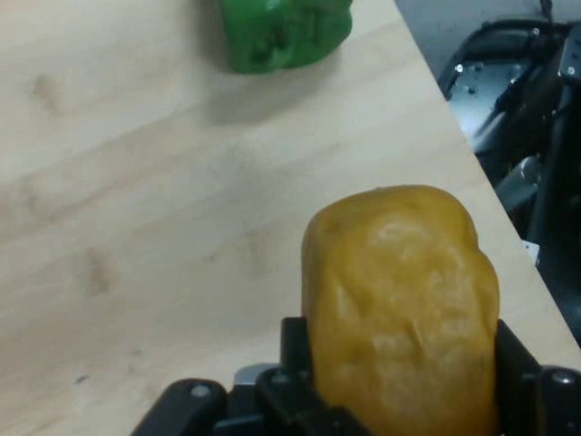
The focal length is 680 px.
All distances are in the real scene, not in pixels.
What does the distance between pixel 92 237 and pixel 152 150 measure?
54 mm

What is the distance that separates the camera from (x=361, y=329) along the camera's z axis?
6.04 inches

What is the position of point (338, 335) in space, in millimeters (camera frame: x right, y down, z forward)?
(11, 27, 154)

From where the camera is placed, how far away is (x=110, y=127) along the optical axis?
35.2 centimetres

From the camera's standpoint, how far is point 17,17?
363 mm

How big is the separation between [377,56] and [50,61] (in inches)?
6.77

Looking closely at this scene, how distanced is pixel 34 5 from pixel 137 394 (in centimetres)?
21.2

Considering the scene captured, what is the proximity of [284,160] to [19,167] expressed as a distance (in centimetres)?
13.5

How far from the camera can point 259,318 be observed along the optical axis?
333mm

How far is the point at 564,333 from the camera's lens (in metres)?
0.336

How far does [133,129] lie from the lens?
13.85 inches

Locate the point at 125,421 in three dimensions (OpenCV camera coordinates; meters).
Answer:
(-0.078, 0.097, 0.321)

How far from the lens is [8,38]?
0.360 metres

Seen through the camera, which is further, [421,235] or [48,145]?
[48,145]

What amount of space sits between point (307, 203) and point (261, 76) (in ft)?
0.239

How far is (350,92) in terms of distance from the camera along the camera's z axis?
35.9cm

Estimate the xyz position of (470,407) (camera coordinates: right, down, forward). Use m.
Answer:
(0.039, 0.042, 0.150)

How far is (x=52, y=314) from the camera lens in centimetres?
33.1

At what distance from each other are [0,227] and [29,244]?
1.7 centimetres

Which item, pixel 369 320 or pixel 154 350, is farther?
pixel 154 350

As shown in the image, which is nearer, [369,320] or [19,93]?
[369,320]
